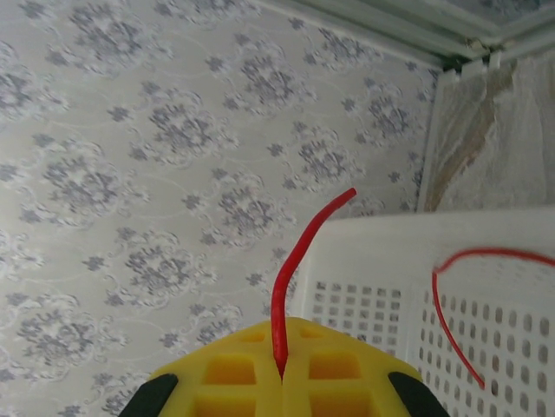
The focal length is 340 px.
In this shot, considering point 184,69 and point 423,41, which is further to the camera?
point 423,41

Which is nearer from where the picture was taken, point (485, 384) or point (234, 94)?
point (485, 384)

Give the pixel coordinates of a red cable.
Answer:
[294, 261]

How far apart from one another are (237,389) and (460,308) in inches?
9.82

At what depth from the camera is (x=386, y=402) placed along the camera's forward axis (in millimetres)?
55

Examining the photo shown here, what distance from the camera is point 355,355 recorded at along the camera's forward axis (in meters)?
0.07

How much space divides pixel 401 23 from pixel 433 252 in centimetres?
22.8

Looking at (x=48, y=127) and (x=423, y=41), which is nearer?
(x=48, y=127)

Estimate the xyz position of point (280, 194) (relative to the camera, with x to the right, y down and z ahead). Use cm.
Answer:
(0.2, -1.3, 30.5)

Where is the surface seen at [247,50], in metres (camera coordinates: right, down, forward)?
(-0.027, -0.135, 0.289)

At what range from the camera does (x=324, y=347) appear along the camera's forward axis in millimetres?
74

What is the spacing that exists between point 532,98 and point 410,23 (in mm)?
128

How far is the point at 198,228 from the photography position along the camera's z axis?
28.3cm

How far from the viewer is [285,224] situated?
30.8 centimetres

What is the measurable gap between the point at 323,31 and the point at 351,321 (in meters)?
0.27

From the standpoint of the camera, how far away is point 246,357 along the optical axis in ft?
0.23

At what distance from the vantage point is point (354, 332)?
0.30m

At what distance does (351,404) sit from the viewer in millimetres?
60
